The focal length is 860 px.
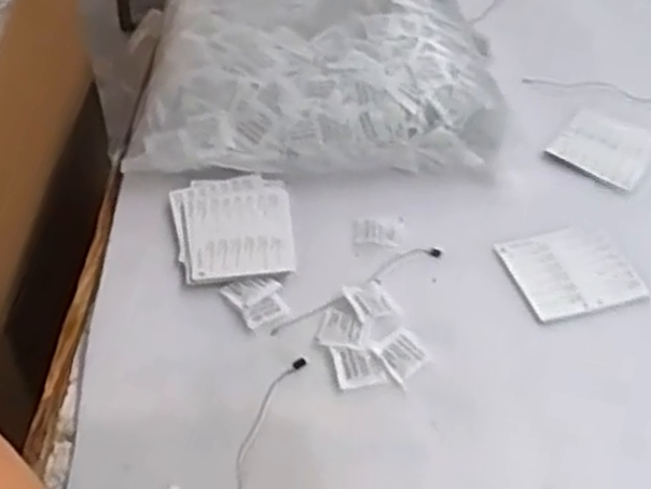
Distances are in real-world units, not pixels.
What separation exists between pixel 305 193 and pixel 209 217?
9.3 centimetres

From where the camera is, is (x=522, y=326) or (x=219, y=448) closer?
(x=219, y=448)

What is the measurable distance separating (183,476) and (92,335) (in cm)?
15.2

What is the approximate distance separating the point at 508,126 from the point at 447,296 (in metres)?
0.21

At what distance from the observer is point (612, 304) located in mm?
738

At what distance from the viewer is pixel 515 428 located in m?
0.67

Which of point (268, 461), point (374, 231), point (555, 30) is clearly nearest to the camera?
point (268, 461)

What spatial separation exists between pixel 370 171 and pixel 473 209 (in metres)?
0.10

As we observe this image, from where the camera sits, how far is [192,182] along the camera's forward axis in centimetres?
81.0

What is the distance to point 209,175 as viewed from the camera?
81.2 centimetres

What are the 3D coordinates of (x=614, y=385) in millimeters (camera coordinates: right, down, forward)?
(227, 109, 701)

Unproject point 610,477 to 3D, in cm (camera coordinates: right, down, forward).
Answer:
(20.9, 16.9, 66.3)

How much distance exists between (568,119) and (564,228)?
18.8 centimetres

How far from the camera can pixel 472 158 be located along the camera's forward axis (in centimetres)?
84.0

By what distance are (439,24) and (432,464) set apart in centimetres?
46.4

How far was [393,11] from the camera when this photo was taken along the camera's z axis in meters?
0.88

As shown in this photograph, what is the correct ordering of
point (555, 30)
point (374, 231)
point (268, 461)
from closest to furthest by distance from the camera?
point (268, 461) < point (374, 231) < point (555, 30)

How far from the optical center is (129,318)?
0.71m

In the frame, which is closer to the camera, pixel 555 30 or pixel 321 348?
pixel 321 348

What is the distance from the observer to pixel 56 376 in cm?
68.7

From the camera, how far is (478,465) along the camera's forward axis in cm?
64.8

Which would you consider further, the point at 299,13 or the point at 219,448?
the point at 299,13

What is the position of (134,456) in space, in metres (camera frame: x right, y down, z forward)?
(-0.136, 0.148, 0.617)
